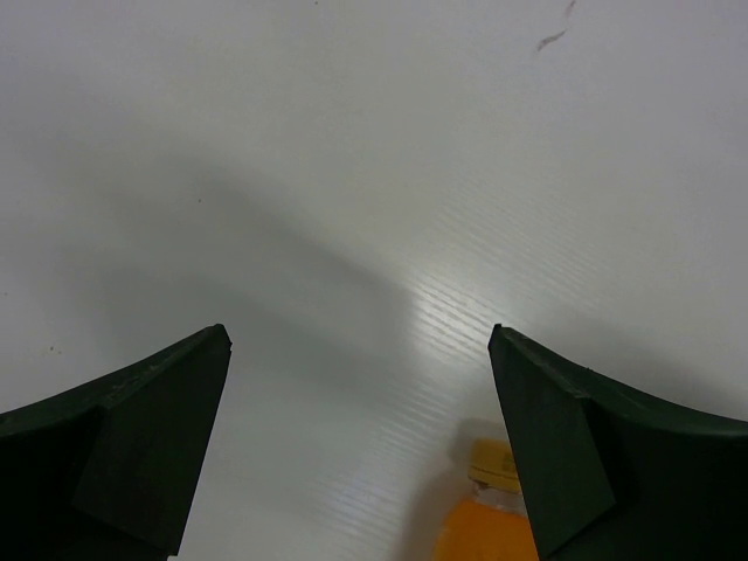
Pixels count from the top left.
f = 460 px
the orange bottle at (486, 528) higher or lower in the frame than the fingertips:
lower
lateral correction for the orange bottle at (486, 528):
right
